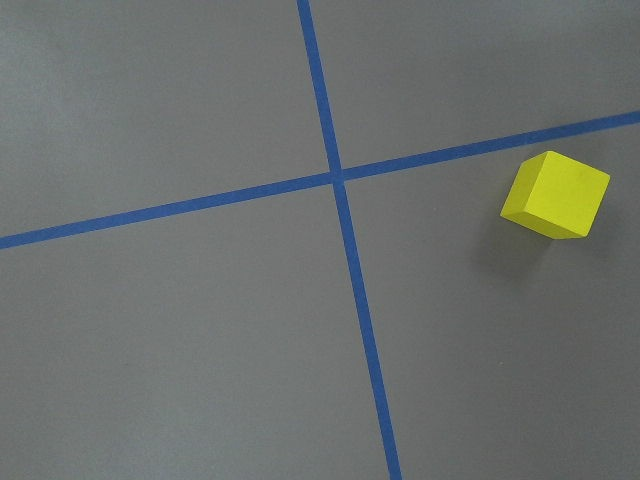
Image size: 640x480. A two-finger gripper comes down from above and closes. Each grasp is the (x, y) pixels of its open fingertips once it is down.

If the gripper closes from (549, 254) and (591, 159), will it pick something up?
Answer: Yes

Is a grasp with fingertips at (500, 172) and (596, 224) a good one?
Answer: Yes

